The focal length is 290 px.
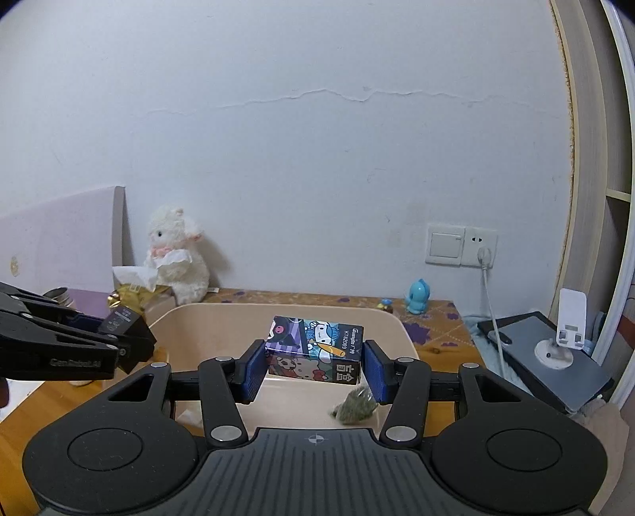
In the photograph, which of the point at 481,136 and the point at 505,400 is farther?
the point at 481,136

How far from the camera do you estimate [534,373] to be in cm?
42.9

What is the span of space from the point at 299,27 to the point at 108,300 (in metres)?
0.749

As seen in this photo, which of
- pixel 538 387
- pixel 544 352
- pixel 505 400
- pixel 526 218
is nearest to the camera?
pixel 505 400

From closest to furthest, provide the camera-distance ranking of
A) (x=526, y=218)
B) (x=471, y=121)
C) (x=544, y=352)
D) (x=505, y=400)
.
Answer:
1. (x=505, y=400)
2. (x=544, y=352)
3. (x=471, y=121)
4. (x=526, y=218)

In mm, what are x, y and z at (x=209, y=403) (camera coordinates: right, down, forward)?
(-27, 33, 69)

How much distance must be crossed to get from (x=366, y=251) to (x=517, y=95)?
537mm

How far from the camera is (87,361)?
12.4 centimetres

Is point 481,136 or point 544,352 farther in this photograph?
point 481,136

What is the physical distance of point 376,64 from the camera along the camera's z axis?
1.649 ft

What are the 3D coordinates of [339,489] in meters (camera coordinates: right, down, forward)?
(0.004, 0.037, 0.042)

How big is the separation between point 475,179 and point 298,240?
42.9cm

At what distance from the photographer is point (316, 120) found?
1.869 feet

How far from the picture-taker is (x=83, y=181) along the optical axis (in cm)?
69.7

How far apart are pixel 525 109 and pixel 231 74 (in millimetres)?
689

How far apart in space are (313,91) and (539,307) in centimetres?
78.5

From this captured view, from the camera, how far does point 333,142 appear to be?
1.912 feet

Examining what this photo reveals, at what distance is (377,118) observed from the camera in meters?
0.550

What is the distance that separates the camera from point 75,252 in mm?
695

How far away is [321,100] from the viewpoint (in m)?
0.552

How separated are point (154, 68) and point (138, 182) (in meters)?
0.325

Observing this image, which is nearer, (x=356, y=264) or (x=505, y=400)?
(x=505, y=400)

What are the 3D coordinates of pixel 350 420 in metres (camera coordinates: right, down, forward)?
(0.042, 0.168, 0.321)
